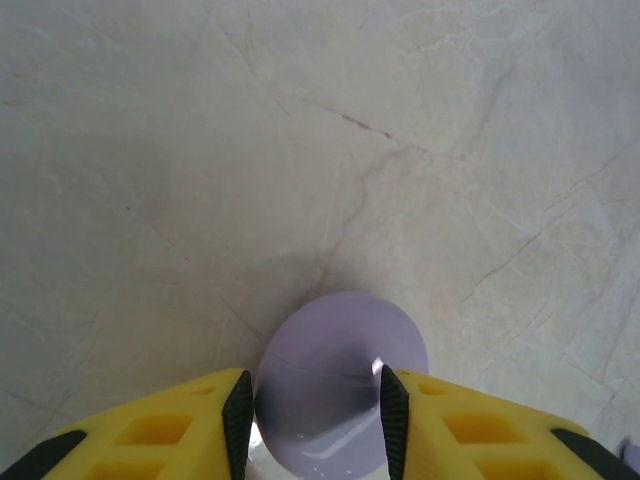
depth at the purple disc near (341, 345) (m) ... 0.092
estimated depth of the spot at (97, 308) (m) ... 0.084
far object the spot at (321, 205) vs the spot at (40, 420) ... spot at (321, 205)
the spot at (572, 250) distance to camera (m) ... 0.165
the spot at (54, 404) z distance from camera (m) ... 0.082
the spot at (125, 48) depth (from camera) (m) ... 0.081
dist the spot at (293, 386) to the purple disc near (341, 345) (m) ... 0.014
